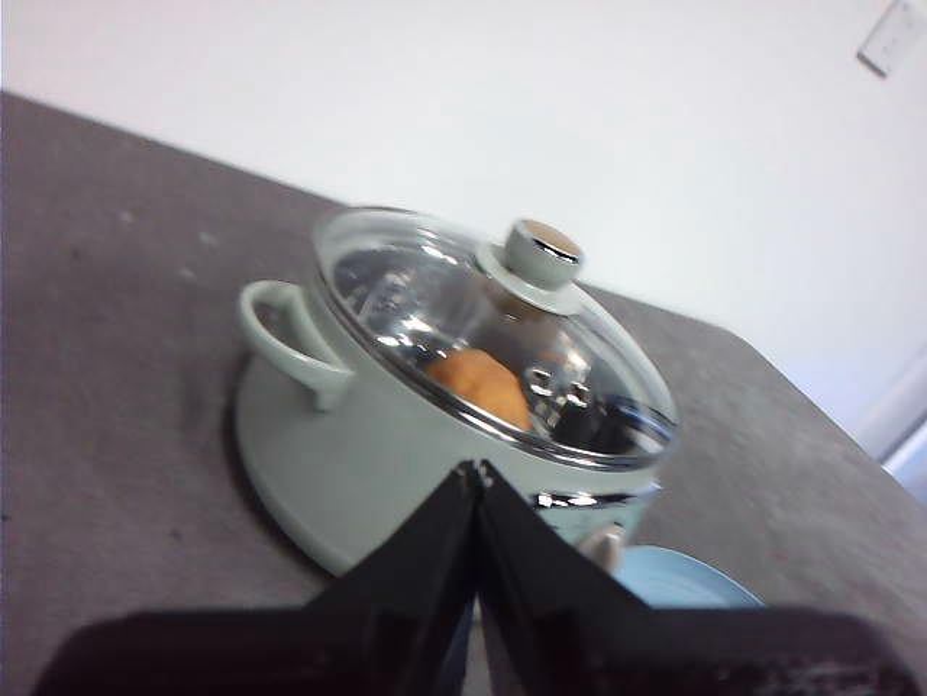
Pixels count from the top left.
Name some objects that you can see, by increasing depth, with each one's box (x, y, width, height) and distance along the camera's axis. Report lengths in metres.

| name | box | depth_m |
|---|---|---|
| light green cooking pot | [236, 209, 442, 365] | 0.306 |
| orange food item | [424, 348, 106, 83] | 0.384 |
| blue plate | [614, 545, 149, 64] | 0.475 |

